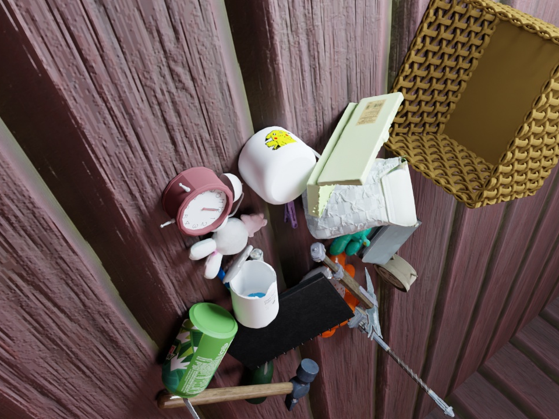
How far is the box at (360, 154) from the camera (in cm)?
74.6
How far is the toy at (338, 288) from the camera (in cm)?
105.6
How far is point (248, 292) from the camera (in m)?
0.807
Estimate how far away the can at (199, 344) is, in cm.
87.2
